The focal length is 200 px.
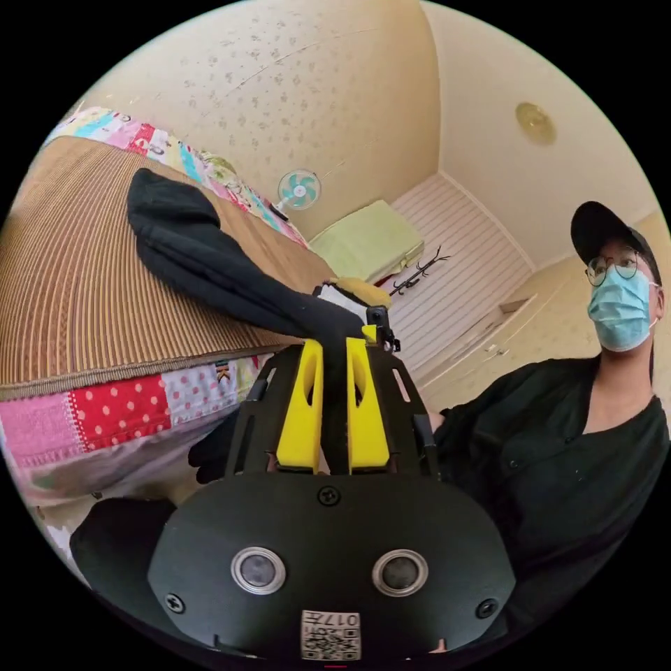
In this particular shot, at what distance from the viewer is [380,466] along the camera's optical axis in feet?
0.196

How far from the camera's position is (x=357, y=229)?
198.1cm

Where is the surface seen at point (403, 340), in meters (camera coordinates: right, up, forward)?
(0.810, 0.046, 2.412)

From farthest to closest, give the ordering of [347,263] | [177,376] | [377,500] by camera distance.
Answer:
[347,263] > [177,376] > [377,500]

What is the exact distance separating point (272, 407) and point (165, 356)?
0.179 meters

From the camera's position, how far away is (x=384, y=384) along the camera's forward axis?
0.089 meters

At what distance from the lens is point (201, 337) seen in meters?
0.215

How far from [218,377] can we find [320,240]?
7.135 feet

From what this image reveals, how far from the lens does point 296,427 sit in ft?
0.230

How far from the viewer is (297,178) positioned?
1127 millimetres

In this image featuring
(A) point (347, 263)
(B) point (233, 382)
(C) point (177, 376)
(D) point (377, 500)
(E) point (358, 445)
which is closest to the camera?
(D) point (377, 500)

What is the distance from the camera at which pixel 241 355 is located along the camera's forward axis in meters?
0.263

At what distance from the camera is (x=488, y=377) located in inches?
40.31

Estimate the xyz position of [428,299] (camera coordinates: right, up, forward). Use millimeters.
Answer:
(1113, 554, 2299)

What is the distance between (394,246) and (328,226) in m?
0.779

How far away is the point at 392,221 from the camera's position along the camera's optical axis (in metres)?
1.949

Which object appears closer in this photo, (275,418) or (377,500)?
(377,500)

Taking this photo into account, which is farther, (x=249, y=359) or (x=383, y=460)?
(x=249, y=359)

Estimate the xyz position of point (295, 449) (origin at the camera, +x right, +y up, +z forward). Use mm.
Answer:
(-16, -37, 63)

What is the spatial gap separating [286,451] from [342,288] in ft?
2.849

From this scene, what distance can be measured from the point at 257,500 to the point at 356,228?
92.79 inches

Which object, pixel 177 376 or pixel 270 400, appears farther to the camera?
pixel 177 376
